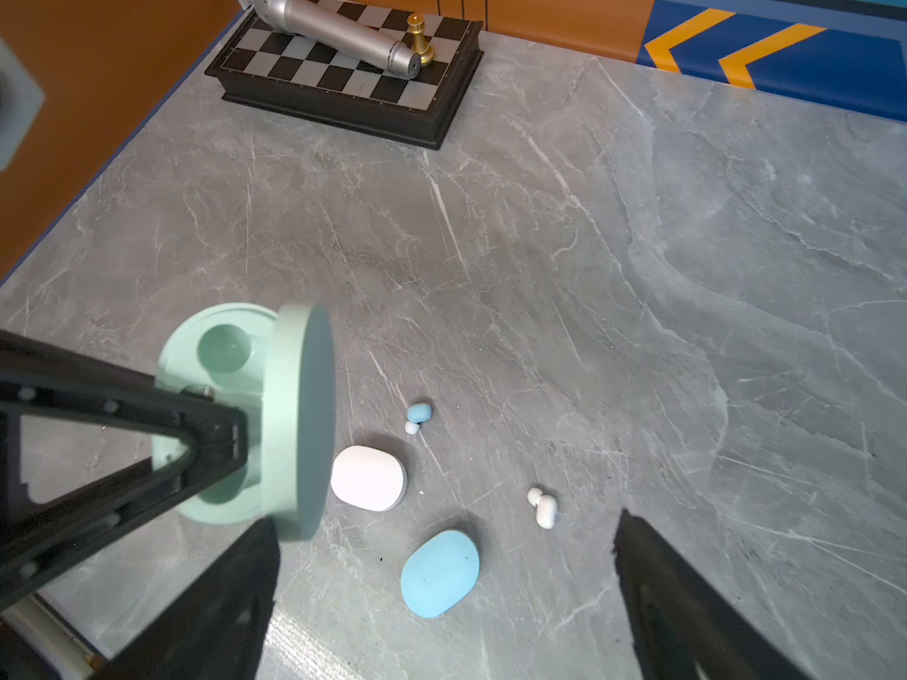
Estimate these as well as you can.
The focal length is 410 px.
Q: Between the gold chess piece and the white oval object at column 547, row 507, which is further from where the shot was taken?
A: Farther: the gold chess piece
